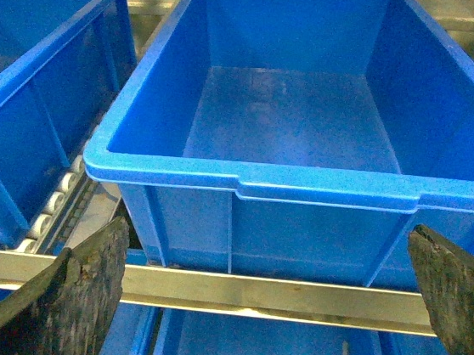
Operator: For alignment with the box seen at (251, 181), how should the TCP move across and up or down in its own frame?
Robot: 0.2 centimetres right and 5.5 centimetres down.
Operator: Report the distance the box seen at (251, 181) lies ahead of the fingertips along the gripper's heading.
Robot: 10.6 centimetres.
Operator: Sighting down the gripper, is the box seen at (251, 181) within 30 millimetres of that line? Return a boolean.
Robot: False
